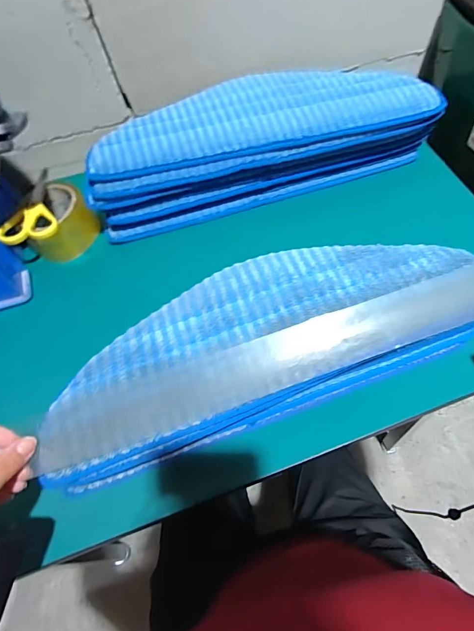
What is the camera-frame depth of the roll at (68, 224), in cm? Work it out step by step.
Opposite edges: (75, 187), (47, 260)
True size parallel to the image plane ≈ 11.8 cm
Size in pixels = √((75 − 47)² + (260 − 187)²) = 78 px
Focal length ≈ 370 px
Distance from the camera = focal length × true size / size in pixels = 370 × 11.8 / 78 = 56.0 cm
